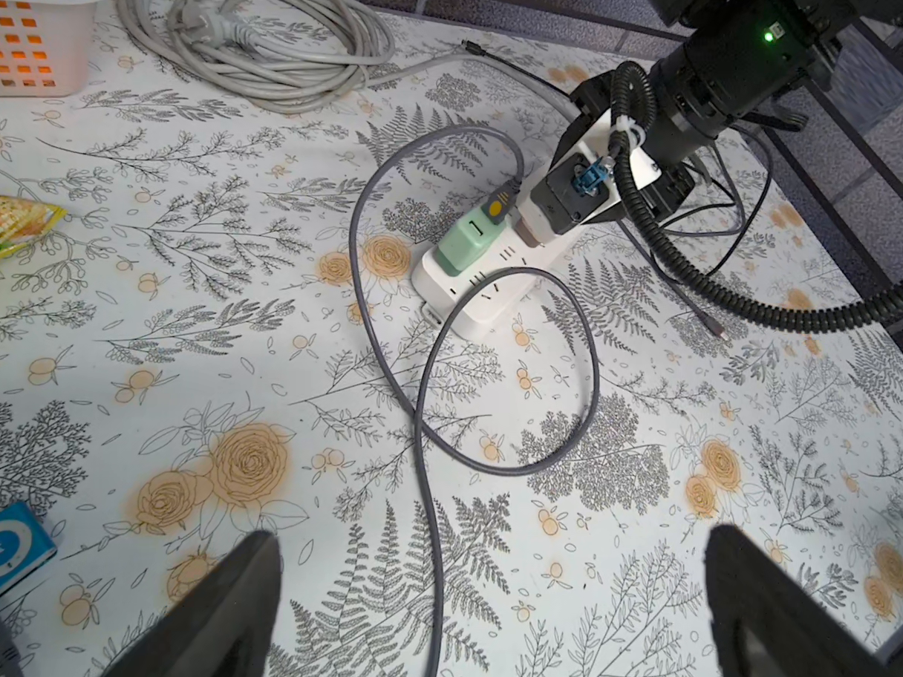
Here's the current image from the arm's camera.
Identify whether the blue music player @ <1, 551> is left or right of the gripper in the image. Left
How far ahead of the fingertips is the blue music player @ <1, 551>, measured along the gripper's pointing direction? 8.3 centimetres
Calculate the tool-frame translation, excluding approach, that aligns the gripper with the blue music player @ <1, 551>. 21.7 centimetres to the left, then 11.9 centimetres down
